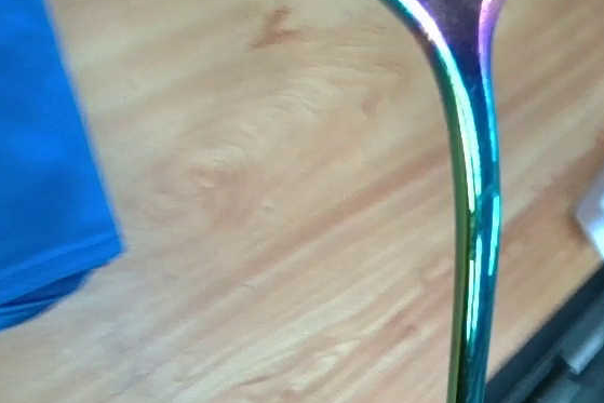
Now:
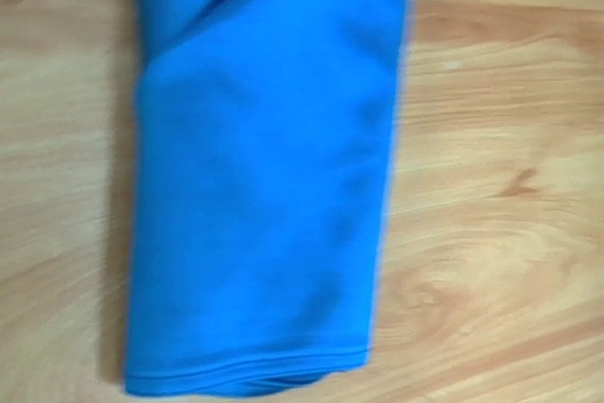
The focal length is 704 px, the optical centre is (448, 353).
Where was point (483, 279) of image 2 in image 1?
[268, 145]
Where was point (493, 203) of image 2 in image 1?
[247, 59]
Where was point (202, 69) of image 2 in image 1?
out of view
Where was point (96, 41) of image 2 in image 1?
out of view
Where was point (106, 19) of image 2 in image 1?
out of view
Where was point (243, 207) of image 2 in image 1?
out of view
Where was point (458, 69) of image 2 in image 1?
out of view
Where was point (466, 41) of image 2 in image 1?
out of view
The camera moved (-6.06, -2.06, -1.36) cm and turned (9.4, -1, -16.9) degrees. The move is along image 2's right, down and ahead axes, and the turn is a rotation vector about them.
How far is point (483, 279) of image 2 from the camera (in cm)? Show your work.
Match in image 1: (268, 145)
Lens distortion: small
Without the rotation = (268, 145) rotated by (-9.4, 1, 16.9) degrees = (336, 226)
Shift in x = 336 − 483 = -147 px
Pixels from centre = 336 − 448 = -112 px
Depth = (focal length × move right − pixels from centre × move ahead) ÷ shift = (704 × (-6.06) − (-112) × (-1.36)) ÷ (-147) = (-4266.24 − 152.32) ÷ (-147) = -4418.56 ÷ (-147) = 30.1 cm
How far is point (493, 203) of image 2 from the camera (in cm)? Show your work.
Match in image 1: (247, 59)
Lens distortion: small
Without the rotation = (247, 59) rotated by (-9.4, 1, 16.9) degrees = (343, 146)
Shift in x = 343 − 493 = -150 px
Pixels from centre = 343 − 448 = -105 px
Depth = (focal length × move right − pixels from centre × move ahead) ÷ shift = (704 × (-6.06) − (-105) × (-1.36)) ÷ (-150) = (-4266.24 − 142.8) ÷ (-150) = -4409.04 ÷ (-150) = 29.4 cm
